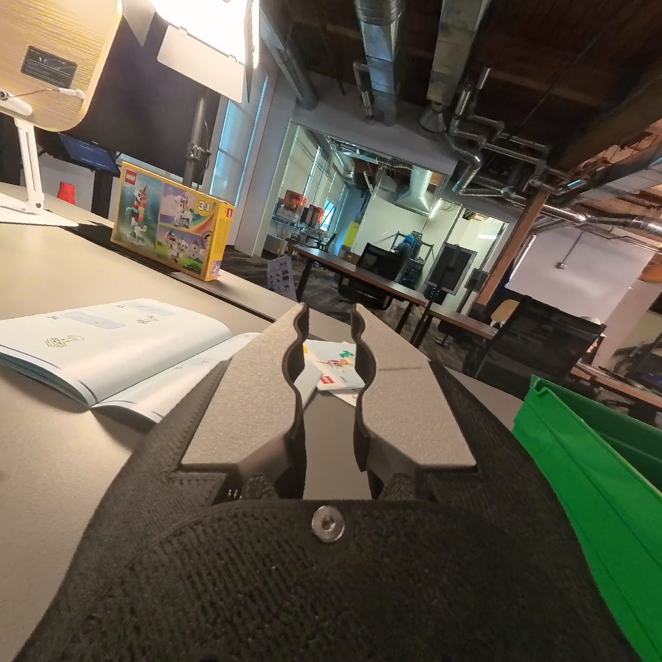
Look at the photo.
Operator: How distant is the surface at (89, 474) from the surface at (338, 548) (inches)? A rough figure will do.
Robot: Straight line: 7 inches.
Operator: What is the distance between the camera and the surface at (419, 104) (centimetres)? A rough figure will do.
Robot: I'd say 428 centimetres.
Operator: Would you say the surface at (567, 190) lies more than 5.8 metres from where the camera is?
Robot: Nope
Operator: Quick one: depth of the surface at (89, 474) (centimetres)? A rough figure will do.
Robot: The surface at (89, 474) sits about 15 centimetres away.
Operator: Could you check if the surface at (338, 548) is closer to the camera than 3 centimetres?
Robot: Nope
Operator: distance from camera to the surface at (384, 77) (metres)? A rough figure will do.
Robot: Roughly 3.24 metres.
